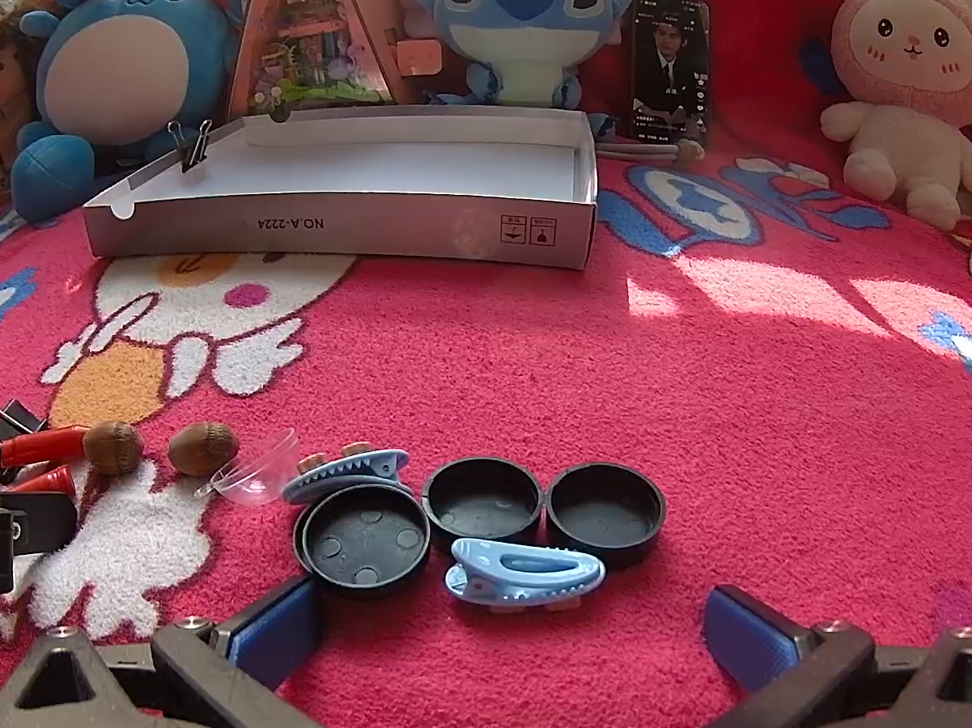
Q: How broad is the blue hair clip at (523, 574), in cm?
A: 1.6
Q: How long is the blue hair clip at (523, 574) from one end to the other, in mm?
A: 38
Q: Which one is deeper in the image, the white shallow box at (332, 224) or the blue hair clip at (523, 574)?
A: white shallow box
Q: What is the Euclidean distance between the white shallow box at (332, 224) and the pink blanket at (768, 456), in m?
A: 0.227
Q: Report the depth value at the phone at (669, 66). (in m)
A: 0.471
